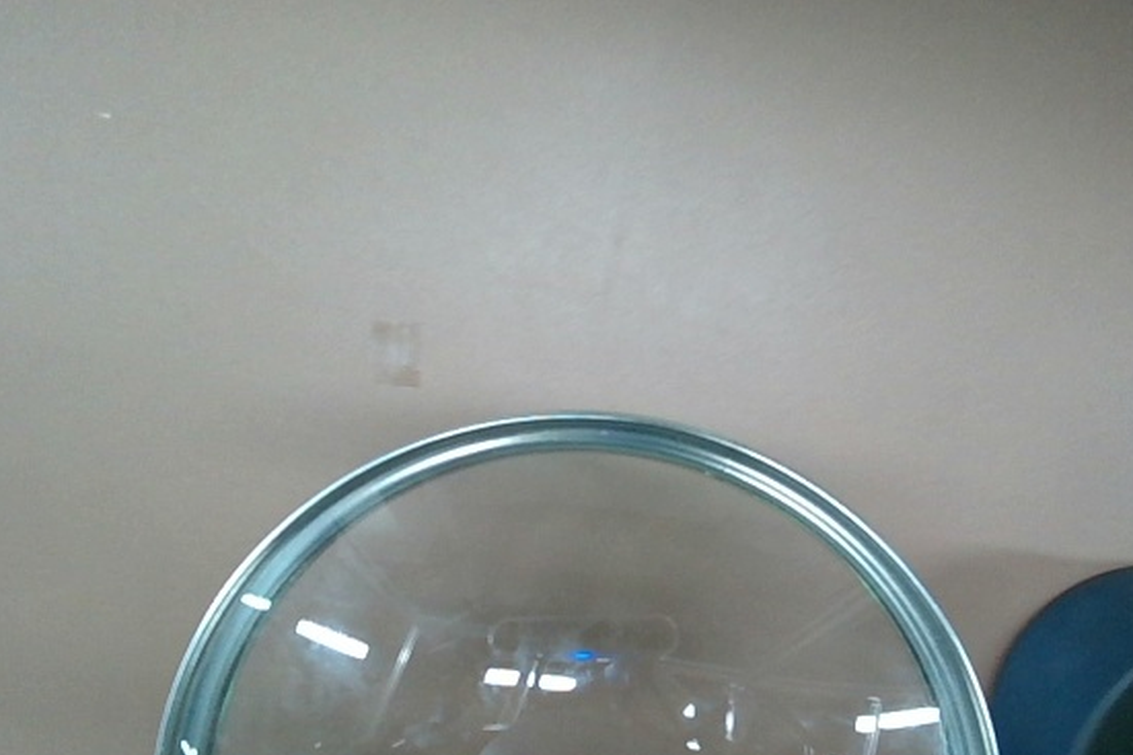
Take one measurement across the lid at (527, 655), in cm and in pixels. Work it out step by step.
Actual size ≈ 16.2 cm
Edges: (187, 652), (964, 660)
Size in pixels = √((964 − 187)² + (660 − 652)²) = 777 px
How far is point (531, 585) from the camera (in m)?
0.312
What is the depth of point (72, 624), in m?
0.391
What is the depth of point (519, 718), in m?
0.322
